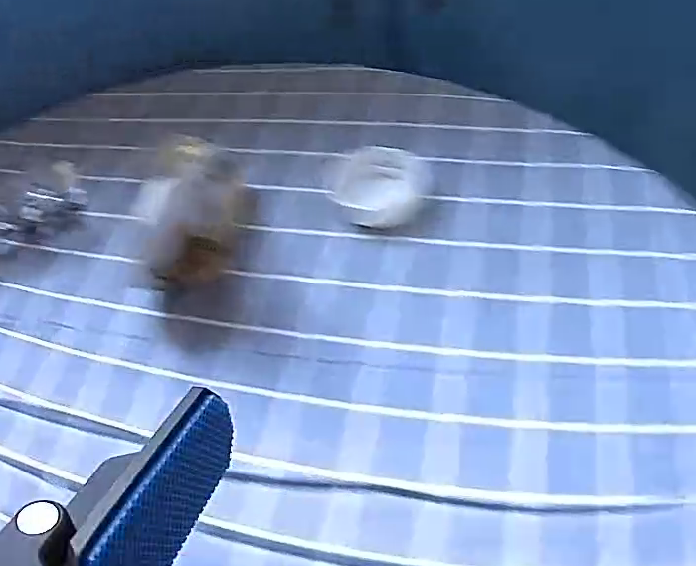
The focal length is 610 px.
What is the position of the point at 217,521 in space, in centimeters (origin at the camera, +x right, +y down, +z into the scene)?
(-4.4, 7.6, 18.4)

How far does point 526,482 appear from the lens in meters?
0.174

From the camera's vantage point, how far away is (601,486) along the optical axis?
0.552ft

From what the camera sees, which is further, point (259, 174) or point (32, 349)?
point (259, 174)

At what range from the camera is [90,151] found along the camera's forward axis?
1.092 ft

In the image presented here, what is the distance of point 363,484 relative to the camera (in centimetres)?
18.5

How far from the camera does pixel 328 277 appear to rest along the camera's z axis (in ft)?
0.795

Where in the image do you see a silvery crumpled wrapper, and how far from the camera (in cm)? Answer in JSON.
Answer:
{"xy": [34, 205], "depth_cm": 28.2}

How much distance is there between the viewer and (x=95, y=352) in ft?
0.775

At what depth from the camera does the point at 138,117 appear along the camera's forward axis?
348 mm

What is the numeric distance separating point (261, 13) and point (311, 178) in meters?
0.169

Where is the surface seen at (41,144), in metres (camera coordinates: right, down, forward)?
(-0.200, -0.080, 0.350)

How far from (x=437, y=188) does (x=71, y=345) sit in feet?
0.572

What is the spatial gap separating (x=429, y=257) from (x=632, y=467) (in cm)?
11.3

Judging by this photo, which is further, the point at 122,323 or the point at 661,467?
the point at 122,323

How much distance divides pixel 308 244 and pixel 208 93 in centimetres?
15.2

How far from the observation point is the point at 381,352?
8.48 inches

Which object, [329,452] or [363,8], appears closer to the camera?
[329,452]
